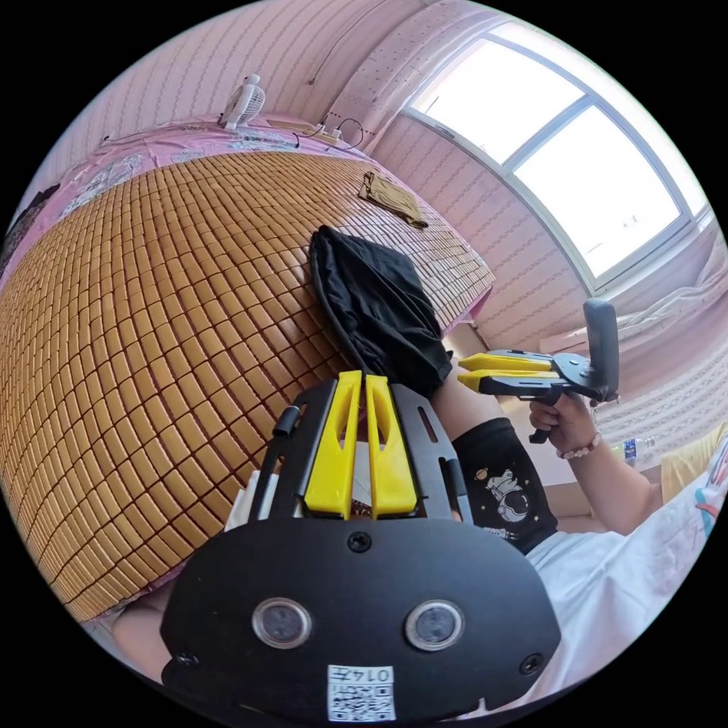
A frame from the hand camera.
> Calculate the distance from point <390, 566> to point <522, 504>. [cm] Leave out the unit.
32.2
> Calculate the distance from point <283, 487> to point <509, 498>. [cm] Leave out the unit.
32.6
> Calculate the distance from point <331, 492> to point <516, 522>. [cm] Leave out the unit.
31.9
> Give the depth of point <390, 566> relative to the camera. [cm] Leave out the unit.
3.8
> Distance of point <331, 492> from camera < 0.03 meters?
no
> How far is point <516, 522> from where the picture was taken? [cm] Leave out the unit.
20.4
